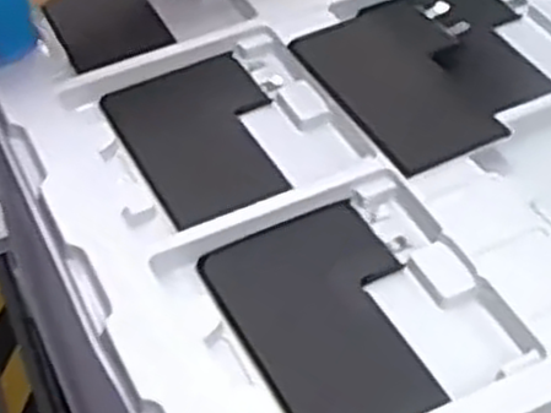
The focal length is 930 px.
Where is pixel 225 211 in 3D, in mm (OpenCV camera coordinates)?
(-19, 2, 344)

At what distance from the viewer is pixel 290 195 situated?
348 millimetres

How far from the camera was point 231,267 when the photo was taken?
329 millimetres

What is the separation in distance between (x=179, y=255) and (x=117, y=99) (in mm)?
99

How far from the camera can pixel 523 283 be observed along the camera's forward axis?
12.66 inches

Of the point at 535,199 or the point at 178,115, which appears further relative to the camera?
the point at 178,115

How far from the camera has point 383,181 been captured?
1.163 feet

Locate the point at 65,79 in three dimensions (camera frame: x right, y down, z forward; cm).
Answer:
(-8.9, -5.4, 38.9)

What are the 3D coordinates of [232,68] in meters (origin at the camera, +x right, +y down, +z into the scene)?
(-0.019, -0.061, 0.409)

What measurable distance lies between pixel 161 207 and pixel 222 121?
5.3cm

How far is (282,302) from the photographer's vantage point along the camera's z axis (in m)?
0.318

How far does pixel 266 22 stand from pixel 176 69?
45mm

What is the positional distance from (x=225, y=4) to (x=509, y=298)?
0.655 feet

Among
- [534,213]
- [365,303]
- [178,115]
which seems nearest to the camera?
[365,303]

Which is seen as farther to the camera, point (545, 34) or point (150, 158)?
point (545, 34)

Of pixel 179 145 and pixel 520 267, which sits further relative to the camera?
pixel 179 145

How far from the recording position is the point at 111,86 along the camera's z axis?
399mm

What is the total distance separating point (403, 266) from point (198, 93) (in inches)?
4.86

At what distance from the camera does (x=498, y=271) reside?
0.325 metres

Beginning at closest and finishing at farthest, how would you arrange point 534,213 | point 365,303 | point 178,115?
point 365,303 < point 534,213 < point 178,115

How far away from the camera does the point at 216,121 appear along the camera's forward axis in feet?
1.262

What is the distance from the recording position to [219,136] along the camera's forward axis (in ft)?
1.238

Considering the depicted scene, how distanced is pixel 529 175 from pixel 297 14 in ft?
0.415
